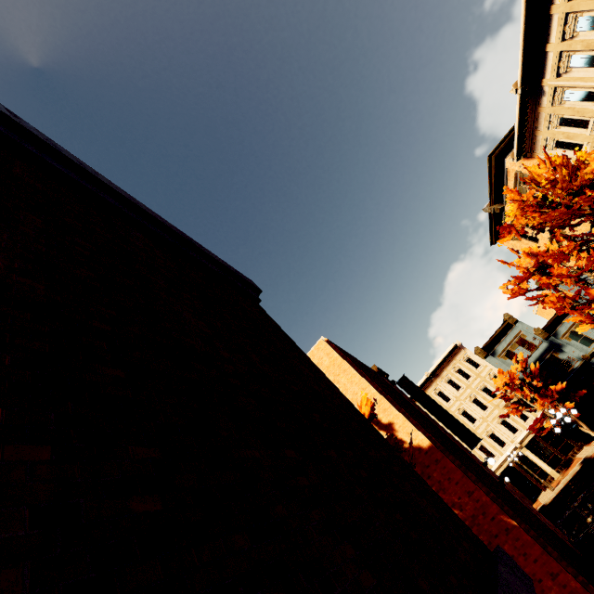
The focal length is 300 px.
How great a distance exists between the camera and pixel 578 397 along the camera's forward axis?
86.0 feet

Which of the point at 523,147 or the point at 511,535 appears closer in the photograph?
the point at 511,535

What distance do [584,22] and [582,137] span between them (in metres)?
5.85

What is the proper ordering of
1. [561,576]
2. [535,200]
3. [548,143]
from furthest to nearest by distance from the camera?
1. [548,143]
2. [535,200]
3. [561,576]

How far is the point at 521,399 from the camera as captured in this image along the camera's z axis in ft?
98.3

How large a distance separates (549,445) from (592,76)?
29.3 metres

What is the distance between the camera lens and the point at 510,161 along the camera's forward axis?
793 inches

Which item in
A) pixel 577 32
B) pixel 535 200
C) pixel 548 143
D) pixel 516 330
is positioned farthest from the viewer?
pixel 516 330

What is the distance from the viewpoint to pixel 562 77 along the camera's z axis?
14922 mm

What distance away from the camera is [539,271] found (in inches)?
840

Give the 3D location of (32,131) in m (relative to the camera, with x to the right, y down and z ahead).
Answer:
(-3.59, -2.25, 4.03)

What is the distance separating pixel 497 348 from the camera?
1276 inches

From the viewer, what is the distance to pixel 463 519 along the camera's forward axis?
912 cm

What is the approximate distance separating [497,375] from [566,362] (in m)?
6.68

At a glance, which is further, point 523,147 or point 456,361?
point 456,361

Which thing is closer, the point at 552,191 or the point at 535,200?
the point at 535,200

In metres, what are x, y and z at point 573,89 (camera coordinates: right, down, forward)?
(14.00, -10.51, 15.05)

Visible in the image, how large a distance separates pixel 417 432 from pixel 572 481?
72.8 ft

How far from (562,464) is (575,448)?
183 cm

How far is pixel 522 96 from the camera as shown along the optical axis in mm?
16375

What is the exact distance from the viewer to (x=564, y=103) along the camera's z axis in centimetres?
1583

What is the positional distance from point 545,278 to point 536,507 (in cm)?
1983

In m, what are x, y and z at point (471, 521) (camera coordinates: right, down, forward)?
(5.28, 6.80, 9.02)
